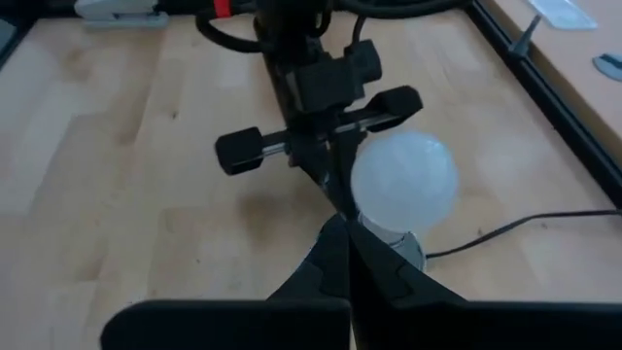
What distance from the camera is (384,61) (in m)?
0.47

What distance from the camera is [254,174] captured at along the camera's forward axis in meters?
0.35

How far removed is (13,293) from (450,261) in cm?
39.1

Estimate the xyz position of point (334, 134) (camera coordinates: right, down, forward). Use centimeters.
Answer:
(1.9, -3.8, 28.8)

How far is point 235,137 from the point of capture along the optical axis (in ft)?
0.87

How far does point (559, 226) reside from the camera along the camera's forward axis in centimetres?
33.6

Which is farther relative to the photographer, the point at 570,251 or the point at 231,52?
the point at 231,52

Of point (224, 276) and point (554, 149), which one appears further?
point (554, 149)

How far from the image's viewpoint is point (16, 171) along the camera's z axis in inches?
13.08

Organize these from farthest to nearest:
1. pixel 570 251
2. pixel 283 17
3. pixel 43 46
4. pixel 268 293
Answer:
pixel 43 46
pixel 570 251
pixel 268 293
pixel 283 17

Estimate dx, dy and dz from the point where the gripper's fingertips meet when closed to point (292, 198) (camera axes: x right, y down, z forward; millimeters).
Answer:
(-34, 5, 222)

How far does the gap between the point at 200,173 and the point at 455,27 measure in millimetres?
493

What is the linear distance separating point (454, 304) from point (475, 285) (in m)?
0.30

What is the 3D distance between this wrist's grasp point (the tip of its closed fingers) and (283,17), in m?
0.18

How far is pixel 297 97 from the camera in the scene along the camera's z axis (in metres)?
0.23

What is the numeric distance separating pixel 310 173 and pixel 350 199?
4.6cm

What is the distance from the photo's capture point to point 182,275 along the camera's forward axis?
28.1 cm

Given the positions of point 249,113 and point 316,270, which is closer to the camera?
point 316,270

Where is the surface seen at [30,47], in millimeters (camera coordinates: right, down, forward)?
(-416, -190, 457)

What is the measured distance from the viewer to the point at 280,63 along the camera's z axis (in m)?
0.27

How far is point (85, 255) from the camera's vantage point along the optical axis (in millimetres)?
285

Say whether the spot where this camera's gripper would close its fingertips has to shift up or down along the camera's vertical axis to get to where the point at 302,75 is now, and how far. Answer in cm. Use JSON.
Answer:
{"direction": "up", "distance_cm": 9.0}

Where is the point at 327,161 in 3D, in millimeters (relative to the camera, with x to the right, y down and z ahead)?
(12, -14, 288)

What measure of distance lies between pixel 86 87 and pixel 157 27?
159 mm

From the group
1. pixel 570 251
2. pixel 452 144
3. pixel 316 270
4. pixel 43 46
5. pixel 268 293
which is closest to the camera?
pixel 316 270

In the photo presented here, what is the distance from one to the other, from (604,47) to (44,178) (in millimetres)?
833

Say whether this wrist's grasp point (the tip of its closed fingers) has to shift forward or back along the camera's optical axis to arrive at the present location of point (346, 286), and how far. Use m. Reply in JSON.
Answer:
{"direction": "back", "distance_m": 0.044}
